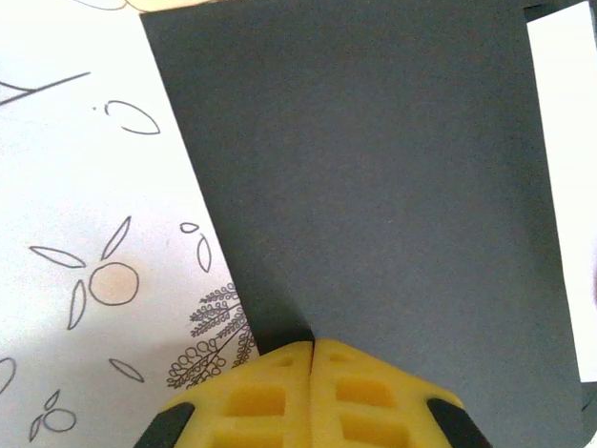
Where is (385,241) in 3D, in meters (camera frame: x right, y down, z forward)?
(0.024, 0.005, 0.100)

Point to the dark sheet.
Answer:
(376, 185)

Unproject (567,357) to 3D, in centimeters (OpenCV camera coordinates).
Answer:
(10.4, 5.2, 14.0)

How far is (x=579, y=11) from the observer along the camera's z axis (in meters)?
0.125

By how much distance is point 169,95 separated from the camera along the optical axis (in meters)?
0.077

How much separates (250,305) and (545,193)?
0.110m

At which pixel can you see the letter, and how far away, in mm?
(570,185), 131 mm

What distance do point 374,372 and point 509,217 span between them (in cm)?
7.9

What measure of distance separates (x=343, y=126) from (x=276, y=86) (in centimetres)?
1.9

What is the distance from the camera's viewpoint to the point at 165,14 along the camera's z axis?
0.251 feet

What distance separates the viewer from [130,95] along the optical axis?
7.5 centimetres

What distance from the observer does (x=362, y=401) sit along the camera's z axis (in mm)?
72

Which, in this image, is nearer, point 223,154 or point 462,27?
point 223,154

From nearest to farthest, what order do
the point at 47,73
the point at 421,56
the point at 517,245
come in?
the point at 47,73 → the point at 421,56 → the point at 517,245

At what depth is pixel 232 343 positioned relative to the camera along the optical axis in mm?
87

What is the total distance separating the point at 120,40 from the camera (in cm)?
7.3

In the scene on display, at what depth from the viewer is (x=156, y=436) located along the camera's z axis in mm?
56

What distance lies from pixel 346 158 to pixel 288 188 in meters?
0.017

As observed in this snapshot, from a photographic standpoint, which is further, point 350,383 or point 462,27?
point 462,27
